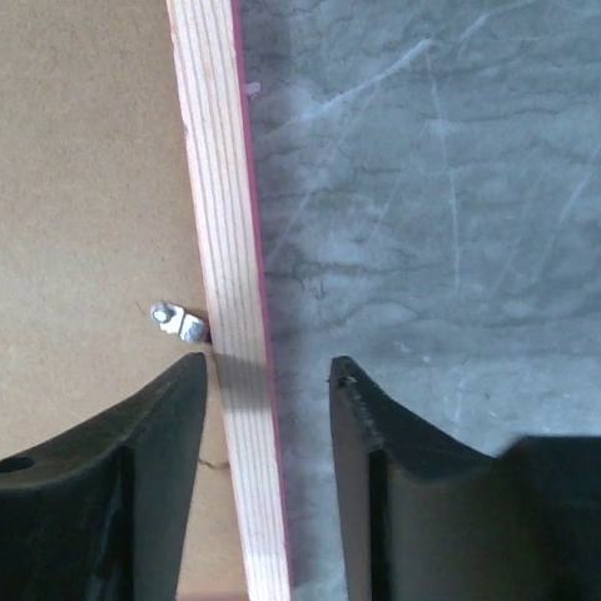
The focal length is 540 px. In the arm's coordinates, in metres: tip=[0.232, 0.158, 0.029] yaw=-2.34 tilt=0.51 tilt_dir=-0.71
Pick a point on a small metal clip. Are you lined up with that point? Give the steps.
Small metal clip: at (170, 316)
Going straight down, the gripper lands at: (268, 363)
Gap right in the image ≈ -0.028 m
Gap up in the image ≈ 0.010 m
Image right, in the arm's axes = (cos(yaw), sin(yaw)) = (cos(-2.34), sin(-2.34)) = (-0.696, -0.718)
Image up, in the arm's axes = (-sin(yaw), cos(yaw)) = (0.718, -0.696)
Move = gap right × image right + gap up × image up = -0.028 × (-0.696, -0.718) + 0.010 × (0.718, -0.696) = (0.027, 0.013) m
Target = tip + move = (0.232, 0.158) + (0.027, 0.013) = (0.259, 0.171) m
Length of the move = √(0.027² + 0.013²) = 0.030 m
Lined up (within 0.02 m)? 0.030 ≥ 0.02, so no
